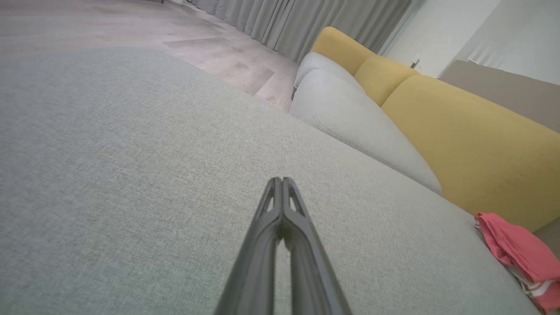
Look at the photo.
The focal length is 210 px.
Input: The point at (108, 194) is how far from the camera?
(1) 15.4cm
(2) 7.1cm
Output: 1
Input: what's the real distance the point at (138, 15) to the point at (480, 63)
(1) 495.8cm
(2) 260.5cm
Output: 2
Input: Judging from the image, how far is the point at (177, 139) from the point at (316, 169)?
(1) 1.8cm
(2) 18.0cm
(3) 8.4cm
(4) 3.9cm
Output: 2
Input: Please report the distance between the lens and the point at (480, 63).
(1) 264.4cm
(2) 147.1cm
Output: 2
